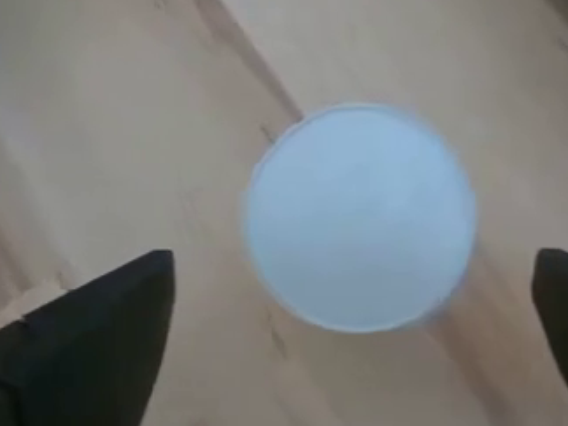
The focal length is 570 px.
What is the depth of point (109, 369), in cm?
7.8
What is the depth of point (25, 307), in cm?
17.9
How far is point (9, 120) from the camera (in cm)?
19.4
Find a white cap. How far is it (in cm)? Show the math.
Location: (360, 197)
Edge pixels: (361, 106), (361, 332)
Apparent span = 332 − 106 = 226 px
True span ≈ 4.7 cm
Depth = focal length × true span / apparent span = 570 × 4.7 / 226 = 11.9 cm
